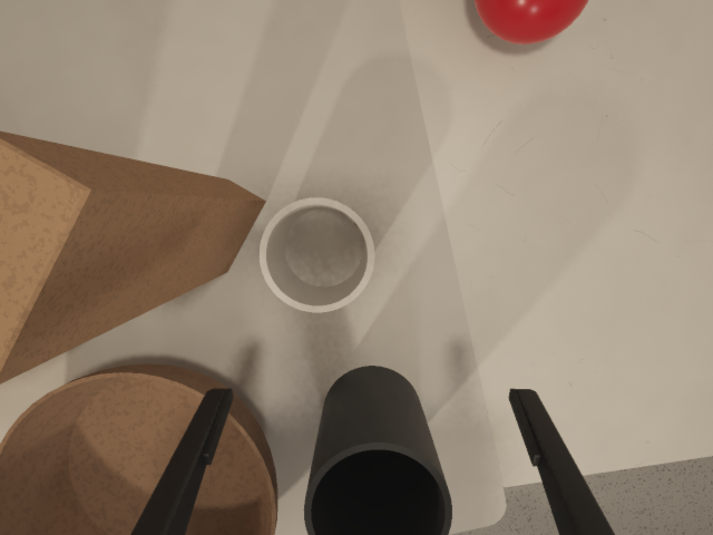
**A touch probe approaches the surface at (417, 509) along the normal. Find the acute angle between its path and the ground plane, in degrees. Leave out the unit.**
0

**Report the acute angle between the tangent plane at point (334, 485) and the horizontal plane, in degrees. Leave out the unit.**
90

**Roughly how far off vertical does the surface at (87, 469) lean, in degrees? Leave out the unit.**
90

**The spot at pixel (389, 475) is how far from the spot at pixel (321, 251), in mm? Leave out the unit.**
131

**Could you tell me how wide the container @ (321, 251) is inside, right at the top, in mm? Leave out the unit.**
49

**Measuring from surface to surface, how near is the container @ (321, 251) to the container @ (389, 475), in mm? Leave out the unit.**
46

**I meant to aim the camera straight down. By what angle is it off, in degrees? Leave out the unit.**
7

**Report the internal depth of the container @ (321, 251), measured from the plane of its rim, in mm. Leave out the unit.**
45

